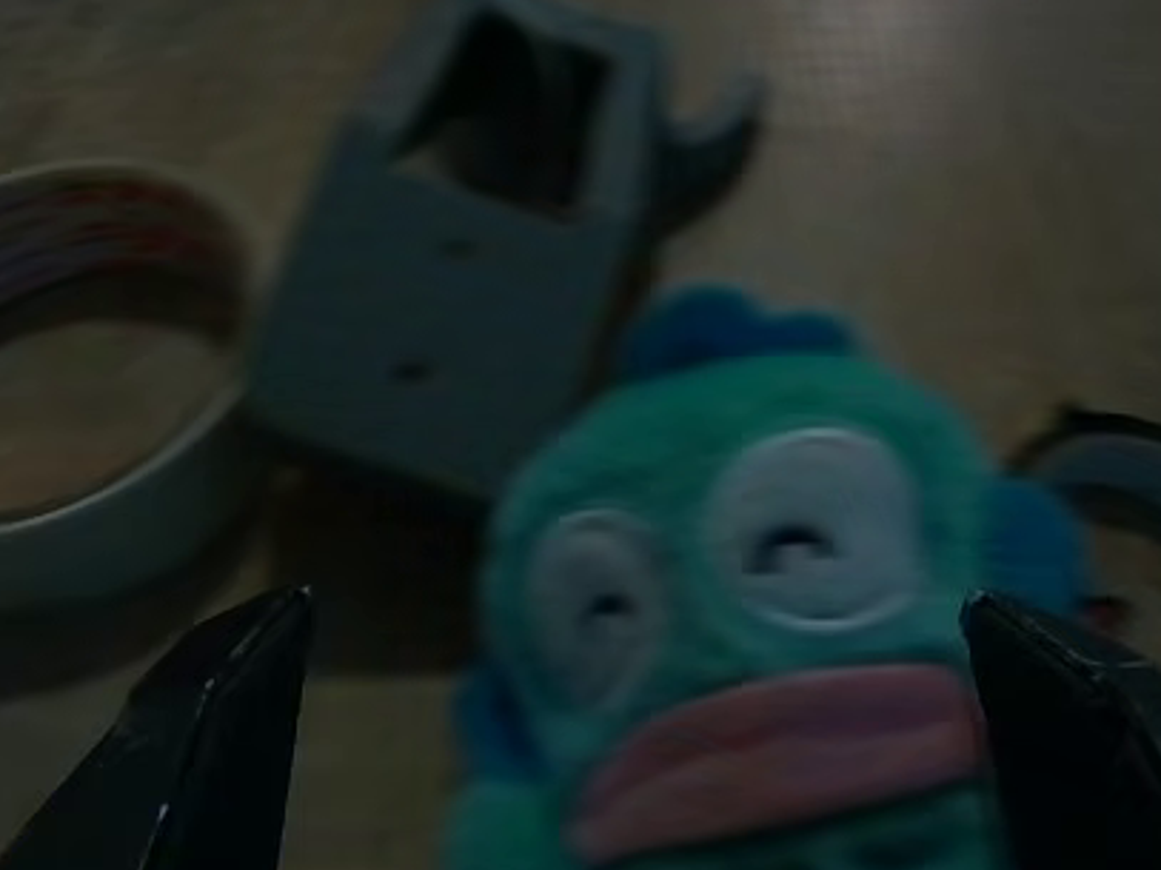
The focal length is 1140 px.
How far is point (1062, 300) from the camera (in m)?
0.200
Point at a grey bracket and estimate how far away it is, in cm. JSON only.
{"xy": [492, 95], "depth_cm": 20.2}
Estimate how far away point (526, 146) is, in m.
0.199
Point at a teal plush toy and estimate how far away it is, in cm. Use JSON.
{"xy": [720, 837], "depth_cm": 11.7}
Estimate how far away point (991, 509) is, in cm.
12.7
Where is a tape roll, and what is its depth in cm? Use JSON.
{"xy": [41, 229], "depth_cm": 21.8}
